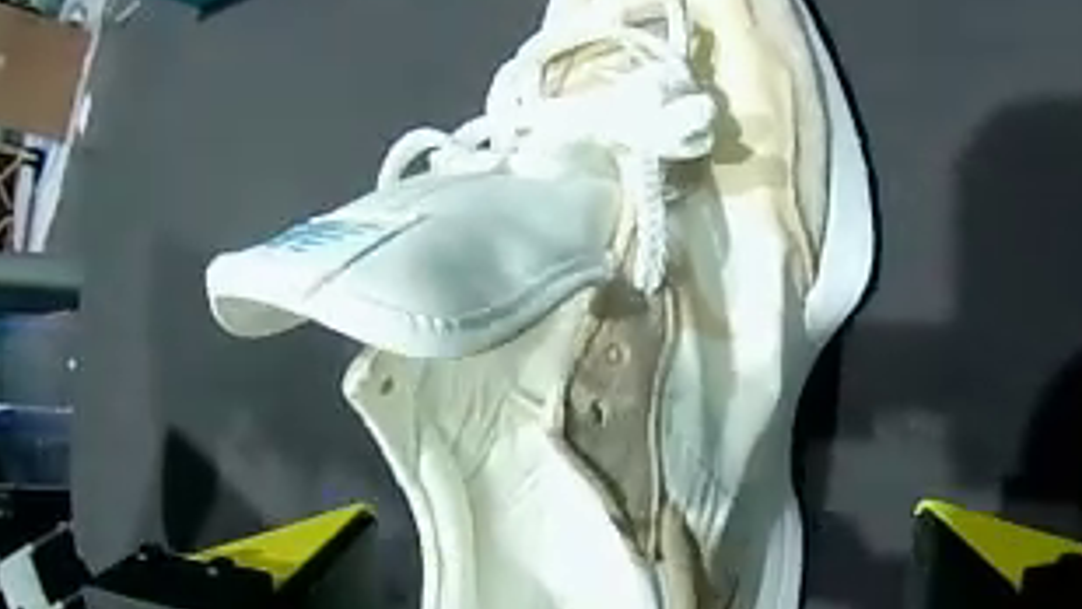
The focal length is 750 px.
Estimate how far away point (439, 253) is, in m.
0.134
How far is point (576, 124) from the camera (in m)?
0.177
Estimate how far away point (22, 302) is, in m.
2.339
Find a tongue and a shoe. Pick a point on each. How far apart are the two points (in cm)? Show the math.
Tongue: at (432, 267), depth ≈ 13.0 cm
Shoe: at (597, 285), depth ≈ 15.9 cm
Difference across the image ≈ 2.8 cm
Depth difference = 15.9 − 13.0 = 2.9 cm
Distance = √(difference across the image² + depth difference²) = √(2.8² + 2.9²) = 4.0 cm
